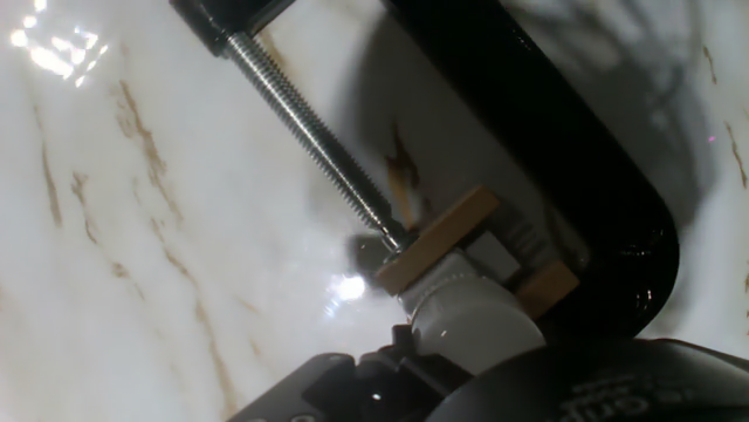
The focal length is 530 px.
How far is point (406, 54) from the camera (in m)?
0.300
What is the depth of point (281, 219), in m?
0.303
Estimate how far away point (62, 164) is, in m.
0.306
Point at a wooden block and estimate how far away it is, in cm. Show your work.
Position in the image: (474, 209)
Edges: (382, 288), (492, 192)
Span in the image = √((492 − 382)² + (288 − 192)²) = 146 px
Real span ≈ 7.6 cm
Depth = focal length × real span ÷ span in the image = 530 × 7.6 ÷ 146 = 27.6 cm
